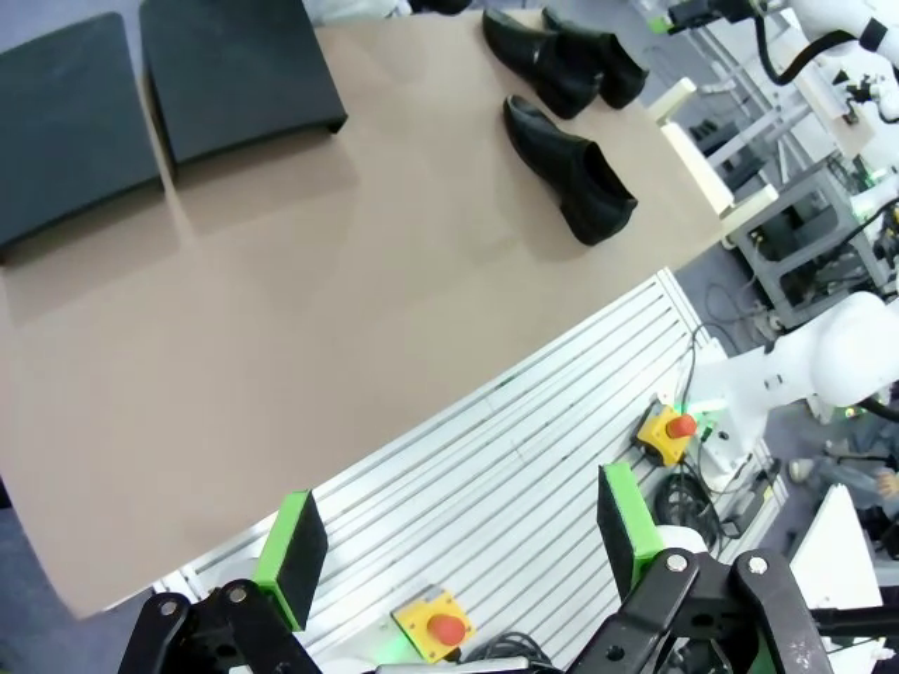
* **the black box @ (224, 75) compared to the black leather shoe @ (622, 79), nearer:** black box
